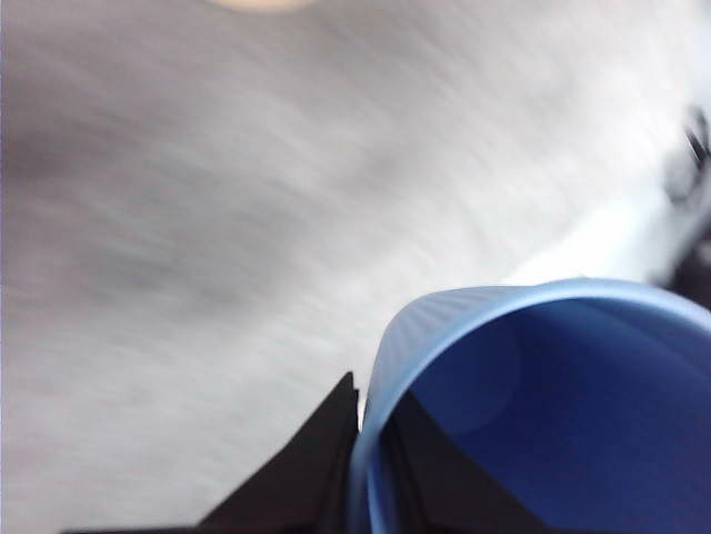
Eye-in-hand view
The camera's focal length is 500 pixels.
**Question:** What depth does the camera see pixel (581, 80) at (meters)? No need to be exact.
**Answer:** Close to 0.47 m.

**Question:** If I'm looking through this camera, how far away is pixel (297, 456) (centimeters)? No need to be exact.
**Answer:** Somewhere near 8 cm.

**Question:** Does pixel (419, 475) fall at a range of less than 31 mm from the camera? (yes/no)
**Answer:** No.

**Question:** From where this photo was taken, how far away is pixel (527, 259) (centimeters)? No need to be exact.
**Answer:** That's 44 cm.

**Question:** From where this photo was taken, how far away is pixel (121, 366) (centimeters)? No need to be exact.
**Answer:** Looks like 20 cm.

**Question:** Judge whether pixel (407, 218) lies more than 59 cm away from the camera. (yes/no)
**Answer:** No.

